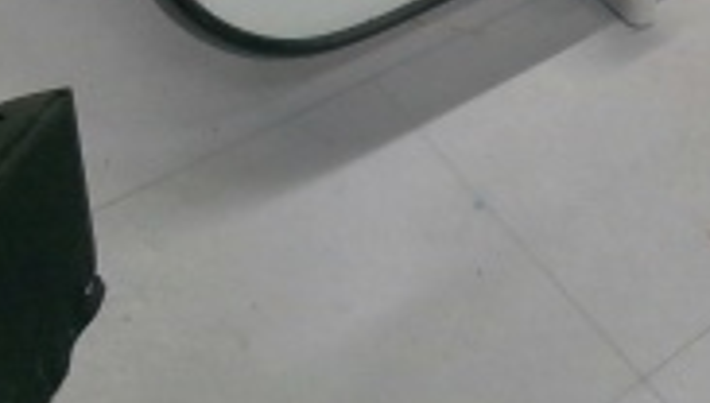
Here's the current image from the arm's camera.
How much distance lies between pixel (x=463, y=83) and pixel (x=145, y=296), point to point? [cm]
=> 9.1
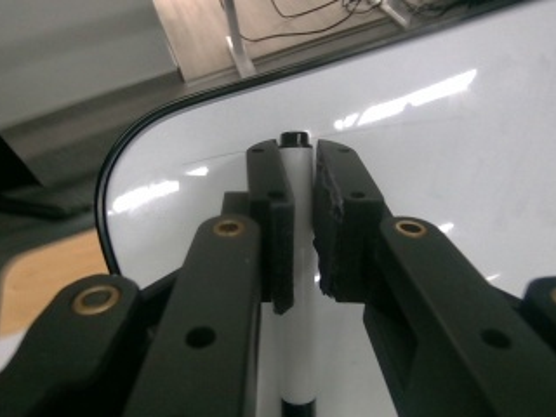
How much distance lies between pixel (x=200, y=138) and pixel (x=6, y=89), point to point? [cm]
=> 158.1
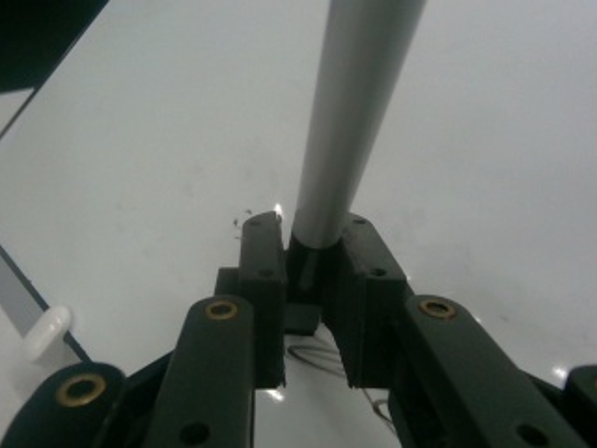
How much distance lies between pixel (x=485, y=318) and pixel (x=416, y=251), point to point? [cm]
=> 2.4
